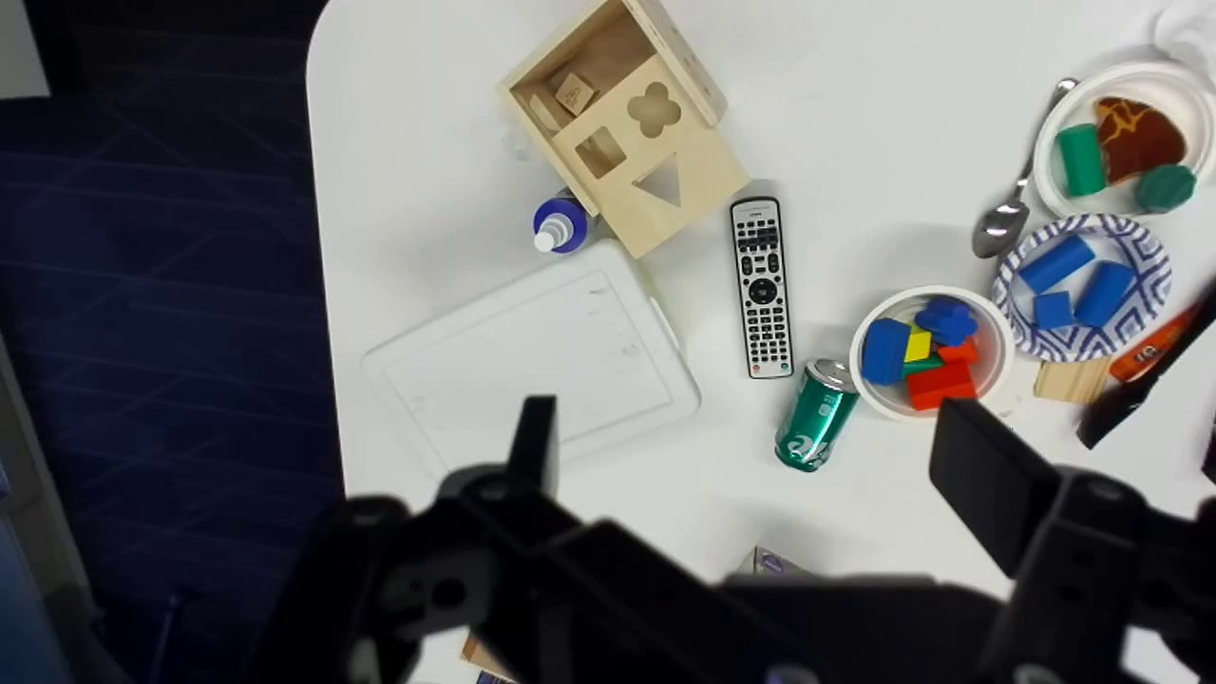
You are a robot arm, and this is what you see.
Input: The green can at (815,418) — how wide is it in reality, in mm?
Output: 60 millimetres
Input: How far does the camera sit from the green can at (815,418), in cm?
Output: 76.4 centimetres
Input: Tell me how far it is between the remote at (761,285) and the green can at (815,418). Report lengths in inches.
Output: 6.2 inches
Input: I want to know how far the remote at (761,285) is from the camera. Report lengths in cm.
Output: 76.6 centimetres
